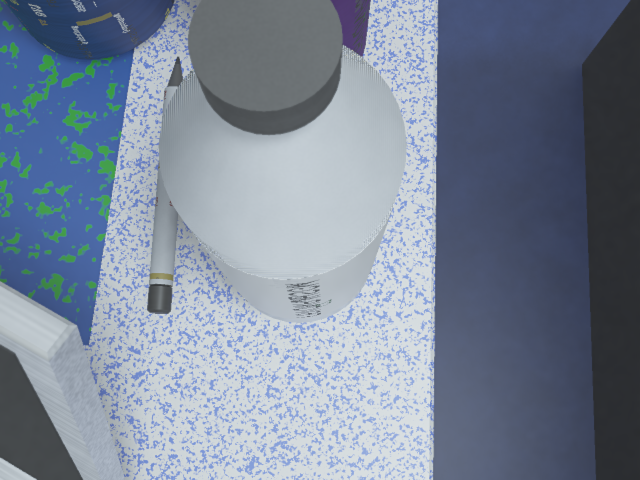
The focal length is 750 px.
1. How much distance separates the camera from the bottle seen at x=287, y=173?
Roughly 17.2 cm from the viewpoint.
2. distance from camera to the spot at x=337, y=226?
Depth: 19.1 cm.
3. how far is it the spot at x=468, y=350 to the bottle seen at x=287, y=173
That's roughly 101.7 cm.
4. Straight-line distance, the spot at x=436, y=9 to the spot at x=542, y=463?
They're about 90.3 cm apart.
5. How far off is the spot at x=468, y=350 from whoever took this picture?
It's 114.5 cm away.
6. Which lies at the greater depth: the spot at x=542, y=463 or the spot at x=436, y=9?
The spot at x=542, y=463 is deeper.
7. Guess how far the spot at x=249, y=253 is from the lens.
19.6 cm or so.
